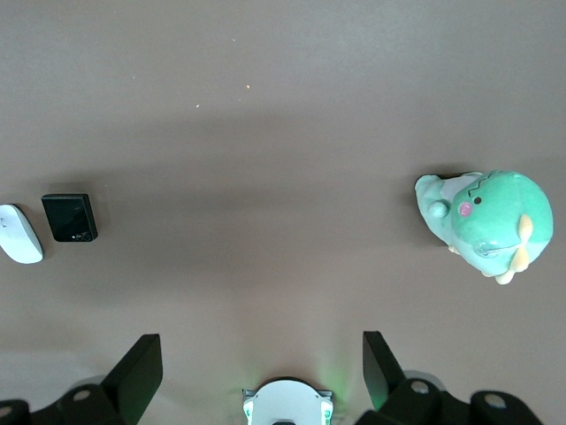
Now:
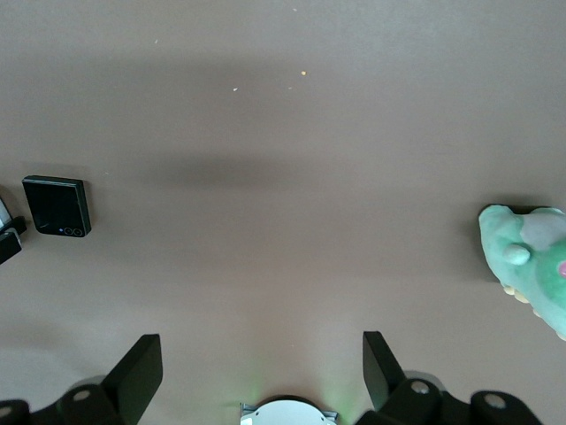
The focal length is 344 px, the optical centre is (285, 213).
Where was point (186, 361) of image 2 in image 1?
[188, 351]
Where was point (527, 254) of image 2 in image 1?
[442, 206]
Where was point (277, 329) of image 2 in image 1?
[263, 311]
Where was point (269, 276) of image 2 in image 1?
[248, 261]
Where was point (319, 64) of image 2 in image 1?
[259, 77]
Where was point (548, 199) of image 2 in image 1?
[472, 165]
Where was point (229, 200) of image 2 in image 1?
[205, 197]
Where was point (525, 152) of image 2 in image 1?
[440, 127]
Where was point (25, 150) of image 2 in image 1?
[42, 174]
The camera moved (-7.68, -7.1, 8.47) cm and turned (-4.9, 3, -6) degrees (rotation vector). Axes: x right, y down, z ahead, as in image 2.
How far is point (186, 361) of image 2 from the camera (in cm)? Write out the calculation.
Match in image 1: (188, 351)
Lens distortion: small
Corrected for the turn = (188, 351) rotated by (4.9, -3, 6) degrees = (159, 308)
Shift in y = 308 - 361 = -53 px
Pixels from centre = 308 - 213 = 95 px
Depth = (focal length * move down - pixels from centre * move ahead) / shift = (344 * (-7.1) - 95 * 8.47) / (-53) = (-2442.4 - 804.65) / (-53) = -3247.05 / (-53) = 61.3 cm
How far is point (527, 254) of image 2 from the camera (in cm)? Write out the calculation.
Match in image 1: (442, 206)
Lens distortion: small
Corrected for the turn = (442, 206) rotated by (4.9, -3, 6) degrees = (423, 192)
Shift in x = 423 - 527 = -104 px
Pixels from centre = 423 - 285 = 138 px
Depth = (focal length * move right - pixels from centre * move ahead) / shift = (344 * (-7.68) - 138 * 8.47) / (-104) = (-2641.92 - 1168.86) / (-104) = -3810.78 / (-104) = 36.6 cm
